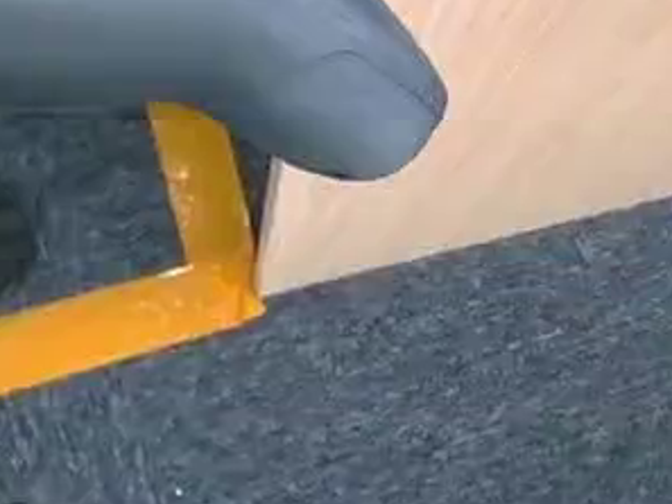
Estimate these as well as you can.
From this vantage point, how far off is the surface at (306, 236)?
Approximately 69.8 cm.
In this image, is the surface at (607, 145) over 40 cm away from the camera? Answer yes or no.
Yes.
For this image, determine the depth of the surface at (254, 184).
Approximately 87.7 cm.
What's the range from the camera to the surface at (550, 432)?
Approximately 84.3 cm.
